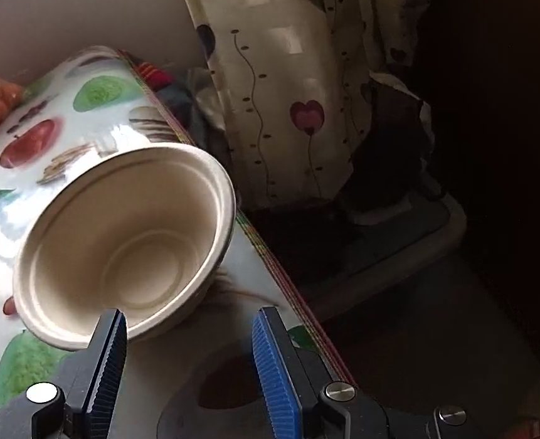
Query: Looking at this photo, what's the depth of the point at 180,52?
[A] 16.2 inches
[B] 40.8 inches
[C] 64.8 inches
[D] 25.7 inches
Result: [D]
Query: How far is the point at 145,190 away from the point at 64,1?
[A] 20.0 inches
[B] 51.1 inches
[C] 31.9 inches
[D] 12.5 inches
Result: [A]
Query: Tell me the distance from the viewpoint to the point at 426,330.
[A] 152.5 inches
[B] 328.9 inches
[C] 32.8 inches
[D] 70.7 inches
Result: [C]
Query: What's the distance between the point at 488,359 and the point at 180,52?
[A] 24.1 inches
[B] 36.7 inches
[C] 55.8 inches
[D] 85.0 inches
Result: [B]
